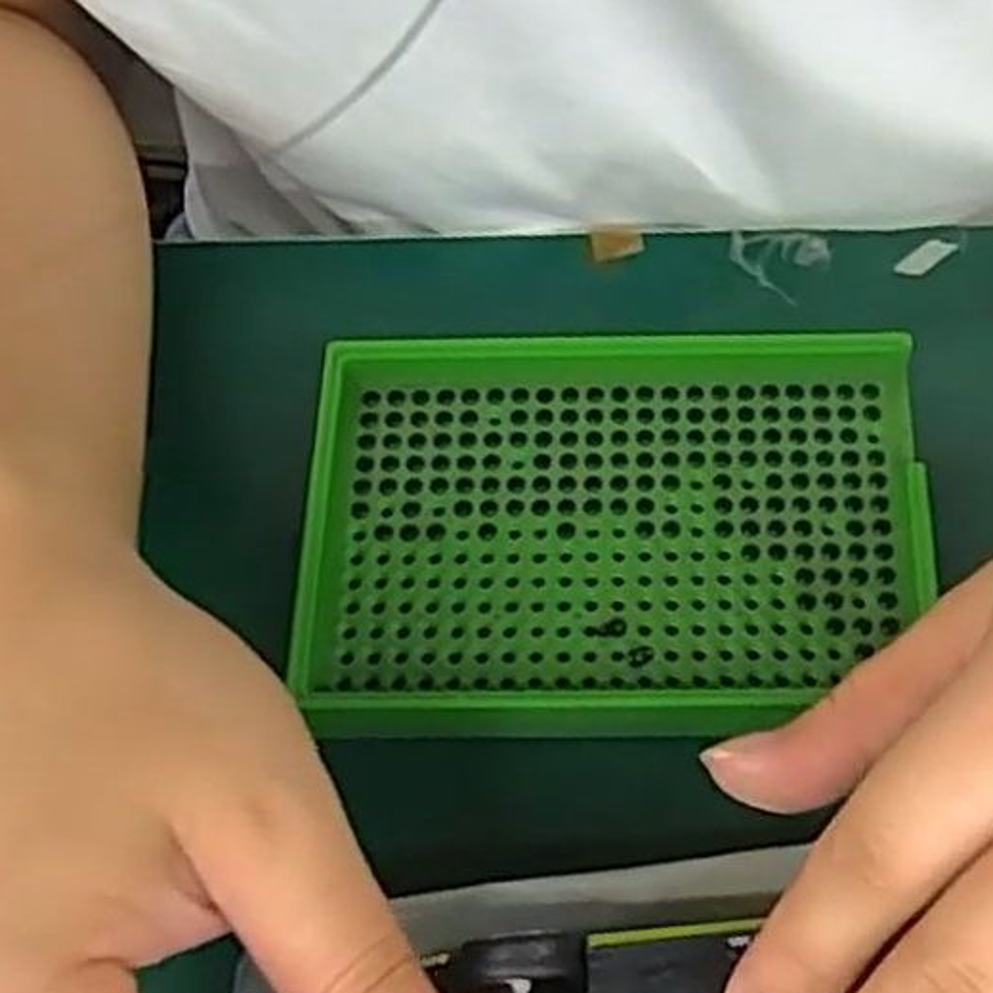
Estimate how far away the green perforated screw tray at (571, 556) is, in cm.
28.4
